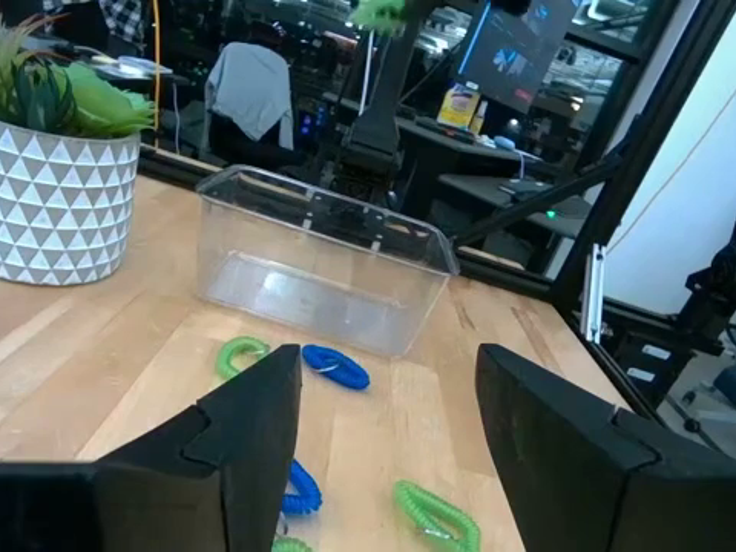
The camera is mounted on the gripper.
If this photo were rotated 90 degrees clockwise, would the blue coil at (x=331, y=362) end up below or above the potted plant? Below.
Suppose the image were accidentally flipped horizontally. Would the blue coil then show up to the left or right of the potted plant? Left.
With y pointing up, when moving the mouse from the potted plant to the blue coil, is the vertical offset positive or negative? Negative.
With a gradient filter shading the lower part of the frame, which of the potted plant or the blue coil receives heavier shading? The blue coil.
